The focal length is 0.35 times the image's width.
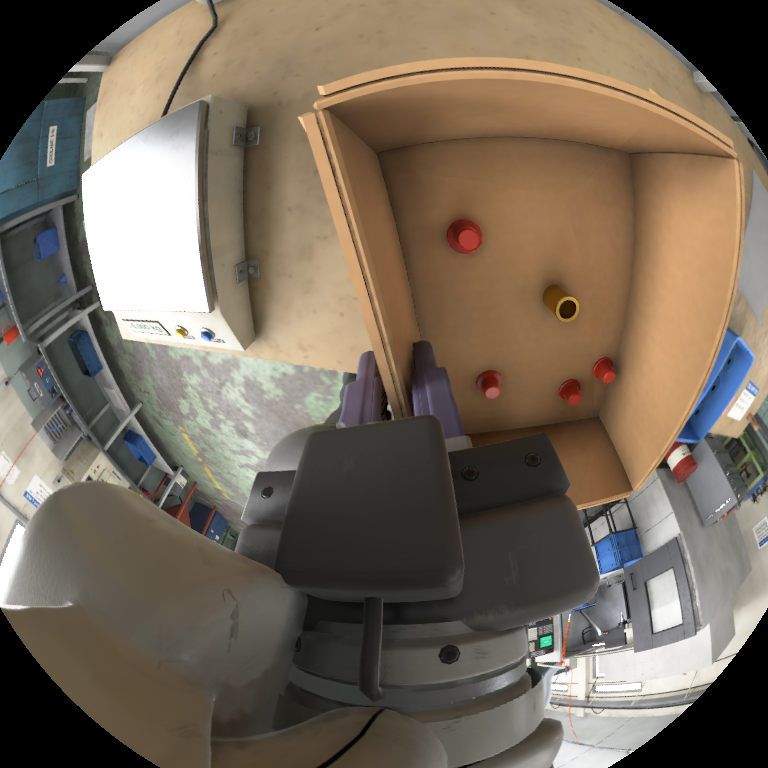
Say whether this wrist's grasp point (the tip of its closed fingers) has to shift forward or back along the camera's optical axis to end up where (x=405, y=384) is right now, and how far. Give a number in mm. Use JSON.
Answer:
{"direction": "back", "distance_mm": 44}

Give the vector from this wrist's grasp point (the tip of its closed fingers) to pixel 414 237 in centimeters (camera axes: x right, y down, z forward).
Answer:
(1.1, -8.4, -0.3)

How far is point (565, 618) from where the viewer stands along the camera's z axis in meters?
2.384

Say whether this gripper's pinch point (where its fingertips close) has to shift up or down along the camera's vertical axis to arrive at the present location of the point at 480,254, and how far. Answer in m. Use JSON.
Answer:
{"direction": "up", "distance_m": 0.075}

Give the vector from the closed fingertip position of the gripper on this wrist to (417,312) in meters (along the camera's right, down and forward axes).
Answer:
(0.015, -0.041, 0.031)

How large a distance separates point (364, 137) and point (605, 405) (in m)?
0.296

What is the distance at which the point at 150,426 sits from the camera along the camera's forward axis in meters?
2.365

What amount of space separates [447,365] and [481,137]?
0.172m

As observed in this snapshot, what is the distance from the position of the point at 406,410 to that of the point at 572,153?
19.6 cm

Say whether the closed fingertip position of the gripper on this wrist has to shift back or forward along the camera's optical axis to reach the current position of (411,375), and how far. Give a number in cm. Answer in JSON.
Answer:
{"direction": "back", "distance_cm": 3.2}

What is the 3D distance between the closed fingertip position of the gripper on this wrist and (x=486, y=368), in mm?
91

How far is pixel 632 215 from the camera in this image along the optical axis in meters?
0.105

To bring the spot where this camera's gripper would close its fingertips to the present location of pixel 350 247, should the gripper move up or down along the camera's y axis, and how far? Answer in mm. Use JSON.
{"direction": "up", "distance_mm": 33}

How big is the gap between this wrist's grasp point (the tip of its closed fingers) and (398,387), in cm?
4.9

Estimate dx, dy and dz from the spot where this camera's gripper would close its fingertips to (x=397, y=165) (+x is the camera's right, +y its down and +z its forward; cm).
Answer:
(-0.1, -12.3, -3.2)

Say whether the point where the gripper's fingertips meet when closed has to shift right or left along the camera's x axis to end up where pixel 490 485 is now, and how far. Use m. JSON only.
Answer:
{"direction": "right", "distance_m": 0.018}

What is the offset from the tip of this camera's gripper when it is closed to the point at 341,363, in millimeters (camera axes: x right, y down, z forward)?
(-74, -21, 249)

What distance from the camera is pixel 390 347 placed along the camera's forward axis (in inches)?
3.89

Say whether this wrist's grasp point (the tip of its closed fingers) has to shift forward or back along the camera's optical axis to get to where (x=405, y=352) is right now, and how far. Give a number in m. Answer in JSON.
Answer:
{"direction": "back", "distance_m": 0.035}

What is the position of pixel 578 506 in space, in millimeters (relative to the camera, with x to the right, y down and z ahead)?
(160, 101, 164)
